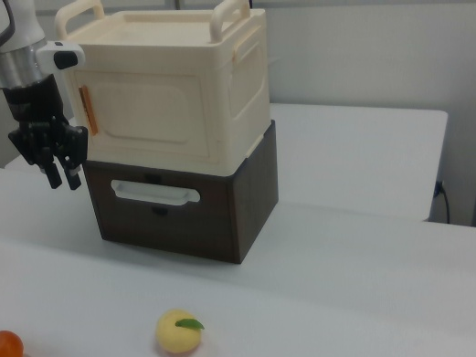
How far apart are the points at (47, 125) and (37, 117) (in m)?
0.029
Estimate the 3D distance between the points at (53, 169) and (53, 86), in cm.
14.4
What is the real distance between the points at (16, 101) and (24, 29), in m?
0.100
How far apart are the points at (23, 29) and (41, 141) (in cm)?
17.0
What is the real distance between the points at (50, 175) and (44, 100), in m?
0.138
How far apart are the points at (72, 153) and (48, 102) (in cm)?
8.2
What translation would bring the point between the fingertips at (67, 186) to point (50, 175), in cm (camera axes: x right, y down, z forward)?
-2.4, -1.7, -1.1
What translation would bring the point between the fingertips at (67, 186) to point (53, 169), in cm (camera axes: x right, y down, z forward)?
-2.1, -2.7, -0.6
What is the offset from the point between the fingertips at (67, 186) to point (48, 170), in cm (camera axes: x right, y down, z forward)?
-2.6, -2.5, -1.5
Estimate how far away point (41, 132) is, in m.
0.831
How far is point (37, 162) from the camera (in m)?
0.877
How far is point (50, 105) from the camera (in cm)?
79.4
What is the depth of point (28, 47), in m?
0.742
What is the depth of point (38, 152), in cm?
85.0
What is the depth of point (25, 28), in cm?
73.6
